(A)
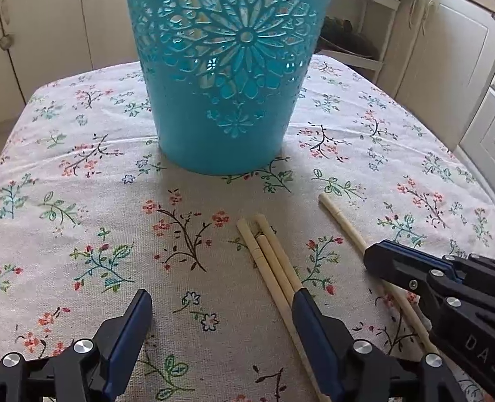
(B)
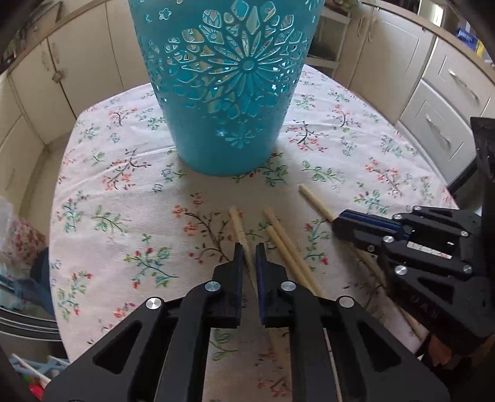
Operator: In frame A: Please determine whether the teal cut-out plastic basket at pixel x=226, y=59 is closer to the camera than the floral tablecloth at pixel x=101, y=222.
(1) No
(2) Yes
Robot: (2) Yes
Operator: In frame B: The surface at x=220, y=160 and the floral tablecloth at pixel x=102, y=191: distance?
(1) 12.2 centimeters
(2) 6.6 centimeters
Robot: (1) 12.2 centimeters
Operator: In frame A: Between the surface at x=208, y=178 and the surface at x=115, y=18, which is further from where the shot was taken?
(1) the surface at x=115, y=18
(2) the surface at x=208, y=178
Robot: (1) the surface at x=115, y=18
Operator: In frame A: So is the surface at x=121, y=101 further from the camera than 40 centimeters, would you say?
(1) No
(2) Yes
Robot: (1) No
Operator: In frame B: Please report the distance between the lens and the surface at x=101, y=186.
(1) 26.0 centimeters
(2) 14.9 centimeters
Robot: (2) 14.9 centimeters
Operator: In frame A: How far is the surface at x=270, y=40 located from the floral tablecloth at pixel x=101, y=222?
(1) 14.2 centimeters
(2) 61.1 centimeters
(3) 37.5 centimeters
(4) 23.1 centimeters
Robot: (1) 14.2 centimeters
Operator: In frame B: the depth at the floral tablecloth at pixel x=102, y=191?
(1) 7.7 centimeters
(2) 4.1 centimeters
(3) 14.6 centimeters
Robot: (3) 14.6 centimeters
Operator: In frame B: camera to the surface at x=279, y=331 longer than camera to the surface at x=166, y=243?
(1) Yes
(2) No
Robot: (2) No
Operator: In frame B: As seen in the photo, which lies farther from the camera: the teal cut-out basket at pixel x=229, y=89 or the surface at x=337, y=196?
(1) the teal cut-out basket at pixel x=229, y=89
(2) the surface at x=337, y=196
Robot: (2) the surface at x=337, y=196
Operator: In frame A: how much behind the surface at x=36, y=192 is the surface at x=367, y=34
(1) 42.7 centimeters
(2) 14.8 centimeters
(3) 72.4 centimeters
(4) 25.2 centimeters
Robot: (3) 72.4 centimeters
